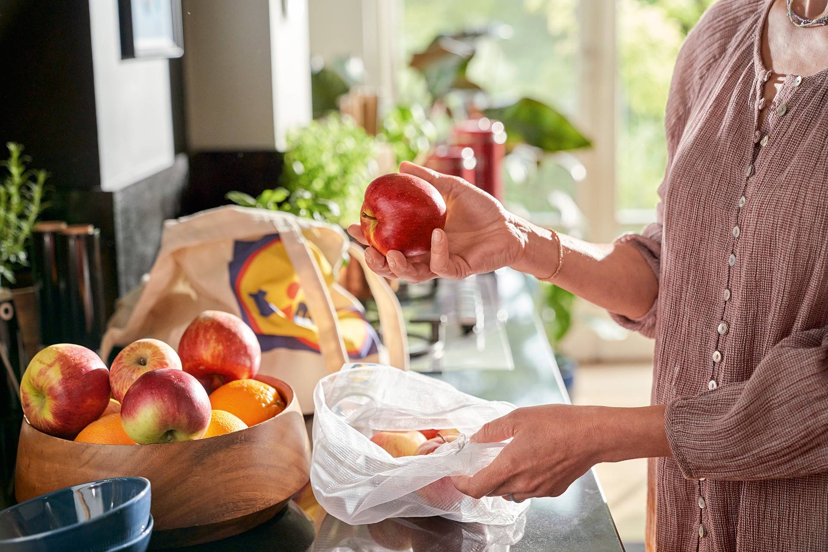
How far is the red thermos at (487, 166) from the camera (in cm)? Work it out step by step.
Opposite edges: (484, 117), (485, 191)
Physical size across the view ≈ 19.8 cm
Size in pixels = √((485 − 484)² + (191 − 117)²) = 74 px
Focal length ≈ 820 px
Depth = focal length × physical size ÷ size in pixels = 820 × 19.8 ÷ 74 = 219.4 cm
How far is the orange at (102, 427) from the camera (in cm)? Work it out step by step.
Opposite edges: (74, 440), (133, 440)
Physical size across the view ≈ 6.0 cm
Size in pixels = 133 − 74 = 59 px
Depth = focal length × physical size ÷ size in pixels = 820 × 6.0 ÷ 59 = 83.4 cm
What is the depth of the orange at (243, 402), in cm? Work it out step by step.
Opposite edges: (219, 387), (277, 414)
Physical size across the view ≈ 7.2 cm
Size in pixels = √((277 − 219)² + (414 − 387)²) = 64 px
Depth = focal length × physical size ÷ size in pixels = 820 × 7.2 ÷ 64 = 92.2 cm
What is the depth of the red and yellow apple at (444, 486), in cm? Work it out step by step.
Opposite edges: (439, 434), (445, 510)
Physical size across the view ≈ 8.1 cm
Size in pixels = √((445 − 439)² + (510 − 434)²) = 76 px
Depth = focal length × physical size ÷ size in pixels = 820 × 8.1 ÷ 76 = 87.4 cm
